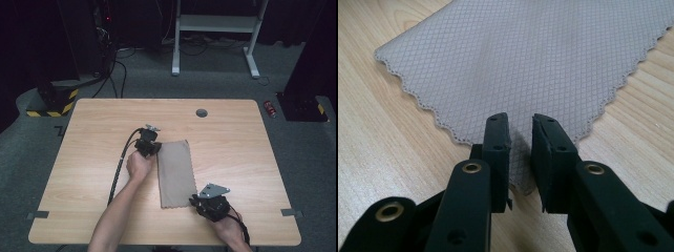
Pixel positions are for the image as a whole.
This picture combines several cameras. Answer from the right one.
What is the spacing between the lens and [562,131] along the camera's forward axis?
0.08 metres

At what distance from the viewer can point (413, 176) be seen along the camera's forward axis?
0.11 metres

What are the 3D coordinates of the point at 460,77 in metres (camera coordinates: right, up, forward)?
(-0.027, 0.029, 0.135)

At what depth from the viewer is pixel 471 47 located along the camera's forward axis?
146mm

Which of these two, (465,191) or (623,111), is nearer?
(465,191)

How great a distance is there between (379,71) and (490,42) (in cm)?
7.1

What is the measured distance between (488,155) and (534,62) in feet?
0.29

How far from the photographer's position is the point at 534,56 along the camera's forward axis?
0.473 ft

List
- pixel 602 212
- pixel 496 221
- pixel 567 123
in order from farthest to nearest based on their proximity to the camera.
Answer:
pixel 567 123 > pixel 496 221 > pixel 602 212

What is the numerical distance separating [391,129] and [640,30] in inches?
6.78

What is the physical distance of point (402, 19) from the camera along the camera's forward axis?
157 mm

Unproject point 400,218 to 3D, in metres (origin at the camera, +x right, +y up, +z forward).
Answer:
(-0.026, -0.023, 0.056)

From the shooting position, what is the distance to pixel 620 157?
0.11 meters

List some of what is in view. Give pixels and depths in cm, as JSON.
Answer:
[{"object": "cloth", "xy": [531, 58], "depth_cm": 14.3}]

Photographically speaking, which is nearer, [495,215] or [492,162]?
[492,162]

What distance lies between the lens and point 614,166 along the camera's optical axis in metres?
0.11

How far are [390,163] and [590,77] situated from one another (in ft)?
0.40

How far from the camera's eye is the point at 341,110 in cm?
12.2
